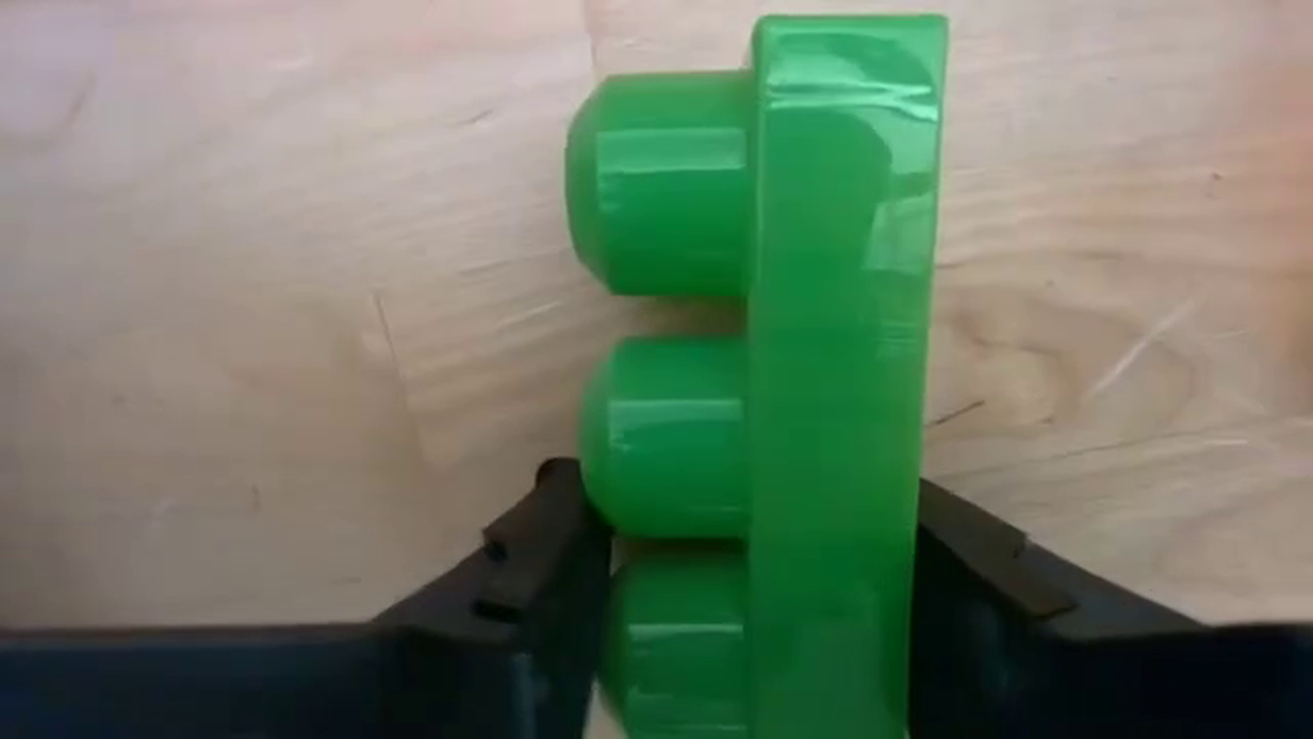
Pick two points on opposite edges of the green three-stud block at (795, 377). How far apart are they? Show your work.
Physical size: about 3.7 cm
Edge pixels: (595, 377), (922, 377)
Size in pixels = 922 - 595 = 327 px
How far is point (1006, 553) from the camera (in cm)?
7.0
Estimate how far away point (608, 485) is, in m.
0.08
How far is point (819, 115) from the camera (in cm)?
6.5
